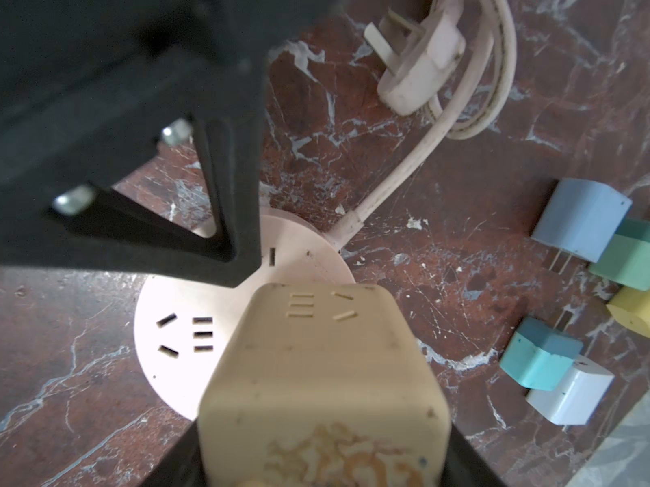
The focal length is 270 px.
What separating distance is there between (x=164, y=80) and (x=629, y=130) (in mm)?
295

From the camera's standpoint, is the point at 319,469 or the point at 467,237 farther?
the point at 467,237

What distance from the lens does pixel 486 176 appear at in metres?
0.178

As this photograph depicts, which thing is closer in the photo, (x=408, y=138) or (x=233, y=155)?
(x=233, y=155)

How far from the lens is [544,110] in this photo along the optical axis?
0.577 ft

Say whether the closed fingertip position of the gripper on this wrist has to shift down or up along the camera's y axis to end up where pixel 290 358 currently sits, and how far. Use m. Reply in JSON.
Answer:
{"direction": "up", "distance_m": 0.025}

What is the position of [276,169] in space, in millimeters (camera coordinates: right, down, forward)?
(-25, -35, 139)

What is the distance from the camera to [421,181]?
0.165m

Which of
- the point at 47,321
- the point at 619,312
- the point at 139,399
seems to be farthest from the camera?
the point at 619,312

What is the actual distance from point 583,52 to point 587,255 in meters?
0.118

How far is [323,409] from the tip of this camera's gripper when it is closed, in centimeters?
4.2

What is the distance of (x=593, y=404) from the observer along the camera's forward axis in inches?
9.76

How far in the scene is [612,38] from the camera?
0.175 m

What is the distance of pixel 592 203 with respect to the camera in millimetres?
175

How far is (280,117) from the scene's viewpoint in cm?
13.2

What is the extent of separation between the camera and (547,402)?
0.802 feet

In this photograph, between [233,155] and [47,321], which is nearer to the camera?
[233,155]

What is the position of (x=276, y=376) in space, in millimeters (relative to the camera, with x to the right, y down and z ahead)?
(-11, 28, 61)

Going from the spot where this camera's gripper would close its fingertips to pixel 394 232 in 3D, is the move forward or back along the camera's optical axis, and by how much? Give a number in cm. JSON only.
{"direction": "forward", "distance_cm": 7.5}

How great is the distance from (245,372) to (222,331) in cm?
6.8

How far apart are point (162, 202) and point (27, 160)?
0.096 metres

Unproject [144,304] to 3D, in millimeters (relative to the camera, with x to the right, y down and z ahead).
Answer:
(-75, 24, 111)

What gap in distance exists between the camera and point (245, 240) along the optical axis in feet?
0.304

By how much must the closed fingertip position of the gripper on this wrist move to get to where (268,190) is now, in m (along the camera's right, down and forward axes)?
(-0.028, -0.077, 0.046)

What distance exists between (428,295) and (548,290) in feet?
0.384

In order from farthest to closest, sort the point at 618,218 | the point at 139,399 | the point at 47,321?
the point at 618,218 > the point at 139,399 > the point at 47,321

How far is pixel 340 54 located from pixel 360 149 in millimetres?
42
